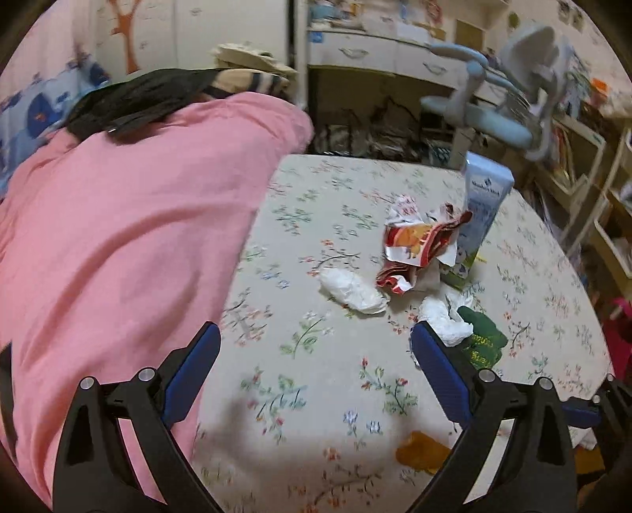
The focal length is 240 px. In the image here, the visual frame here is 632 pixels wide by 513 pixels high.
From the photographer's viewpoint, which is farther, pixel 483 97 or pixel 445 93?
pixel 445 93

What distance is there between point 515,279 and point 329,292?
0.774ft

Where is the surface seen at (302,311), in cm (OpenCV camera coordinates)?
(-1.0, 4.5, 19.8)

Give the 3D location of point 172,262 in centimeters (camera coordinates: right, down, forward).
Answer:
(-12.2, 0.5, 18.5)

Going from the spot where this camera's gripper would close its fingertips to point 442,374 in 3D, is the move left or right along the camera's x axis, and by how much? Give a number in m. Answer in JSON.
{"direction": "right", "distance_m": 0.049}

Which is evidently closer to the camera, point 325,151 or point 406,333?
point 406,333

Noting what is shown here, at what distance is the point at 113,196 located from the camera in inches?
8.01

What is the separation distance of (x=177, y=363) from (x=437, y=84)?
1.381 meters

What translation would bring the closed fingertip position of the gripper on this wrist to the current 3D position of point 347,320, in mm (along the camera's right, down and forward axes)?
(27, 17, 63)

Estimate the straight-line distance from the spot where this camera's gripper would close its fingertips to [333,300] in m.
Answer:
0.079

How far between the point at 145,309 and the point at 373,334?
0.574 feet

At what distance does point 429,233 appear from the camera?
0.170 m

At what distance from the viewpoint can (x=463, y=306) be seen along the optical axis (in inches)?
6.77

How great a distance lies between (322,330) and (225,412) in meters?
0.098

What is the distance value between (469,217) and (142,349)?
0.808ft

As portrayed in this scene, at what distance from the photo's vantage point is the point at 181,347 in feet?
0.508

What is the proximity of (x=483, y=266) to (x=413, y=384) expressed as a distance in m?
0.175

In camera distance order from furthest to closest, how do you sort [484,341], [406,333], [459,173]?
[459,173]
[406,333]
[484,341]

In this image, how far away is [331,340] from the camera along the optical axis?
0.180 m

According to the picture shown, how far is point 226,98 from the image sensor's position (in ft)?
1.730

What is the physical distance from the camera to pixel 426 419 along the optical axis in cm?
13.2

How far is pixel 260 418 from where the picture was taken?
134 millimetres

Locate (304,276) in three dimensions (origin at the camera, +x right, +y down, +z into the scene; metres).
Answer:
(-0.009, 0.018, 0.224)

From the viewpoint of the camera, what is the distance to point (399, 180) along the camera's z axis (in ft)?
1.207

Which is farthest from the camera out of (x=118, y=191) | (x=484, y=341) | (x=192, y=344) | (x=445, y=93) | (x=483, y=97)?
(x=445, y=93)

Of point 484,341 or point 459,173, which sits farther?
point 459,173

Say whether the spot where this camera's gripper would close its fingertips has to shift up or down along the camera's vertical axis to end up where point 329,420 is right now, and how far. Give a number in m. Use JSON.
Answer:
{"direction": "down", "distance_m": 0.074}
